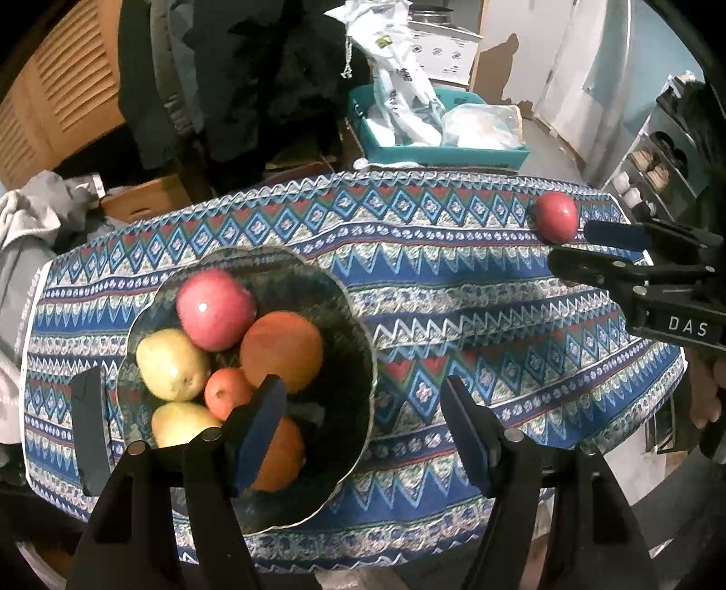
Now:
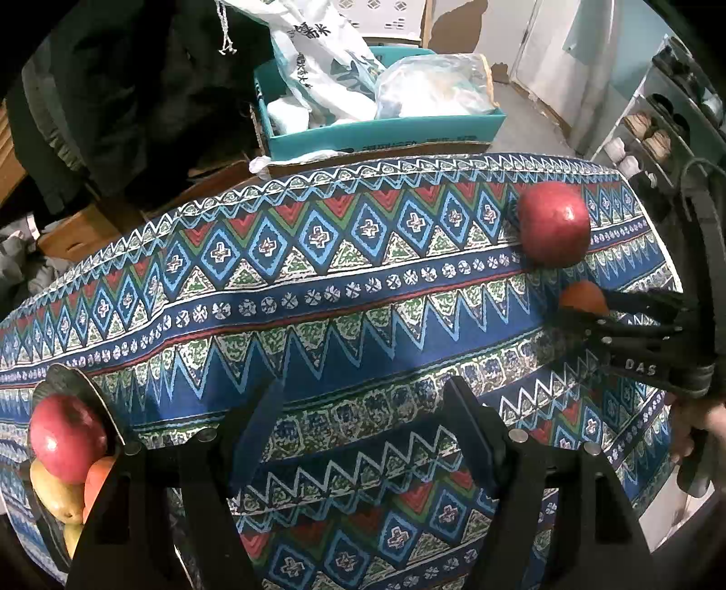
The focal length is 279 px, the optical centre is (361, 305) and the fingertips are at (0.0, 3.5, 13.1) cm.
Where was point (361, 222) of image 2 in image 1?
[452, 203]
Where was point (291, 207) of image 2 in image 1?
[415, 188]
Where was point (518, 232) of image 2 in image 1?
[535, 223]
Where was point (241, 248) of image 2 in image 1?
[387, 203]
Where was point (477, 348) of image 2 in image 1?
[514, 277]
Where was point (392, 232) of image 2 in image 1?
[467, 211]
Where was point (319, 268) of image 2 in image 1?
[432, 221]
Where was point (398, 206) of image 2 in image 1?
[470, 198]
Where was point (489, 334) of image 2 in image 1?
[520, 272]
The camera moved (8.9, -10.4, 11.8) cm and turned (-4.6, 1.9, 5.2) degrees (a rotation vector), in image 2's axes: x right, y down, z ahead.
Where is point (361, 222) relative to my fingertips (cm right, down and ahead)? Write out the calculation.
In image 1: (452, 203)
Lens distortion: too large to triangulate
Estimated depth ≈ 19.2 cm
Right of the camera ≈ 0.0 cm
Down from the camera ≈ -5.9 cm
Offset = (right, down, depth) - fingertips = (0.0, -5.9, 19.2) - (0.0, 3.5, 13.1) = (0.0, -9.4, 6.1) cm
Is that point where the fingertips would close? no
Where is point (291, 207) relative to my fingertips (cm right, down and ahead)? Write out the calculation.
In image 1: (415, 188)
Lens distortion: too large to triangulate
Estimated depth ≈ 18.4 cm
Right of the camera ≈ -4.9 cm
Down from the camera ≈ -6.9 cm
Offset = (right, down, depth) - fingertips = (-4.9, -6.9, 18.4) - (0.0, 3.5, 13.1) = (-4.9, -10.4, 5.3) cm
Is that point where the fingertips would close? no
